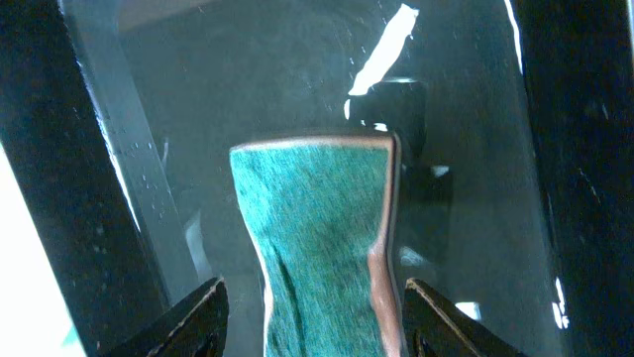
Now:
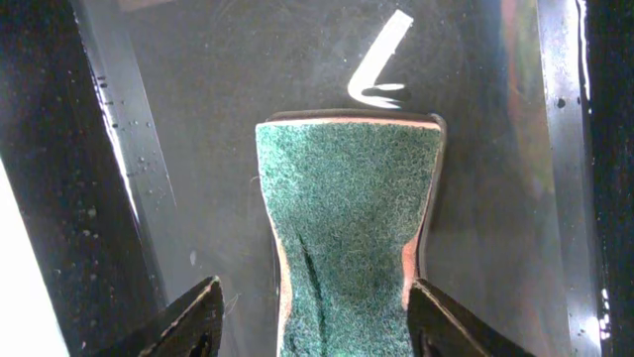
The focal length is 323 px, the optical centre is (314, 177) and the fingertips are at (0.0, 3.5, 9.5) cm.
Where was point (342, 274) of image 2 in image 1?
[310, 279]
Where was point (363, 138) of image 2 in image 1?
[319, 160]
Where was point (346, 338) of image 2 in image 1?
[318, 336]
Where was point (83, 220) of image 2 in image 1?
[93, 238]
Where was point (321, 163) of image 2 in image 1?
[286, 182]
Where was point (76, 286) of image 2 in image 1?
[90, 296]
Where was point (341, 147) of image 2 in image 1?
[301, 168]
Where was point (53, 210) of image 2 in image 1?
[67, 231]
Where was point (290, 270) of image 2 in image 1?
[269, 276]
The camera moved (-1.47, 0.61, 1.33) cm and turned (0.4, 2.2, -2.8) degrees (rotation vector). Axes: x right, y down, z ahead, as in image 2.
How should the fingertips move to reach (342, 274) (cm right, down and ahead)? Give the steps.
Match in image 1: (310, 279)
Lens distortion: small
Corrected for the turn = (310, 279) rotated by (-0.4, -2.2, 2.8) degrees = (293, 281)
Parallax in x = 293 - 342 = -49 px
Pixels from centre = 293 - 314 = -21 px
Depth = (focal length * move right - pixels from centre * move ahead) / parallax = (323 * (-1.47) - (-21) * 1.33) / (-49) = (-474.81 - (-27.93)) / (-49) = -446.88 / (-49) = 9.1 cm
Right of the camera = (x - centre x) * depth / focal length = (342 - 314) * 9.1 / 323 = 0.8 cm
Down from the camera = (y - centre y) * depth / focal length = (274 - 177) * 9.1 / 323 = 2.7 cm
Offset = (right, down, depth) - fingertips = (0.8, 2.7, 9.1) - (0.0, 3.5, 9.5) = (0.8, -0.8, -0.4) cm
If I closed now, would that point be between the fingertips? yes
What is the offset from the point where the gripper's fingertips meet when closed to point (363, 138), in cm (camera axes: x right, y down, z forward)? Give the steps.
Match in image 1: (319, 160)
Lens distortion: small
Corrected for the turn = (319, 160) rotated by (-0.4, -2.2, 2.8) degrees = (307, 162)
Parallax in x = 307 - 363 = -56 px
Pixels from centre = 307 - 314 = -7 px
Depth = (focal length * move right - pixels from centre * move ahead) / parallax = (323 * (-1.47) - (-7) * 1.33) / (-56) = (-474.81 - (-9.31)) / (-56) = -465.5 / (-56) = 8.3 cm
Right of the camera = (x - centre x) * depth / focal length = (363 - 314) * 8.3 / 323 = 1.3 cm
Down from the camera = (y - centre y) * depth / focal length = (138 - 177) * 8.3 / 323 = -1.0 cm
Offset = (right, down, depth) - fingertips = (1.3, -1.0, 8.3) - (0.0, 3.5, 9.5) = (1.3, -4.5, -1.2) cm
If I closed now, would that point be between the fingertips? no
